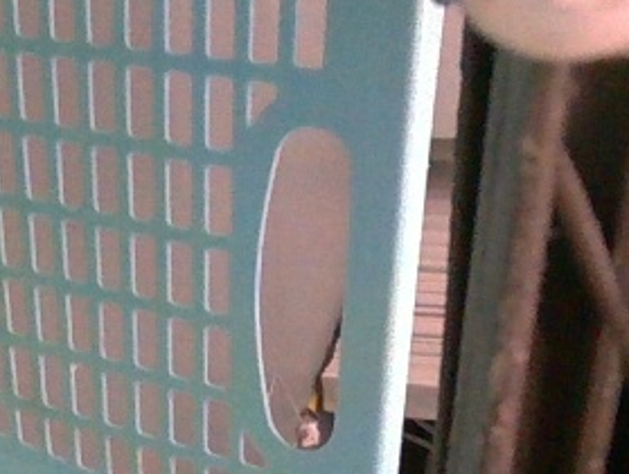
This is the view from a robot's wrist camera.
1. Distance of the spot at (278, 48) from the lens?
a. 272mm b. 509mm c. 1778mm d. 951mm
a
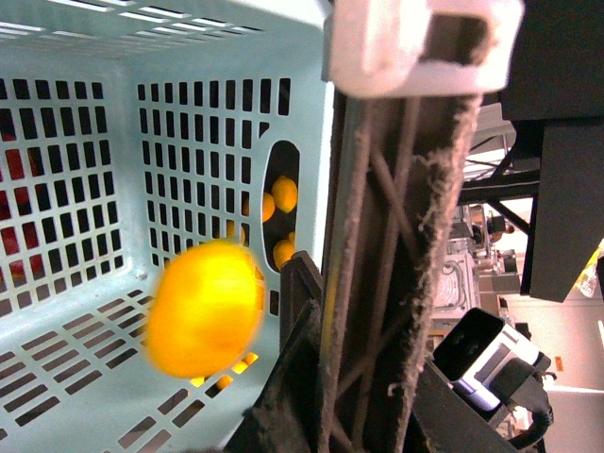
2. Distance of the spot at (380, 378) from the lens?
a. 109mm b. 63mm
b
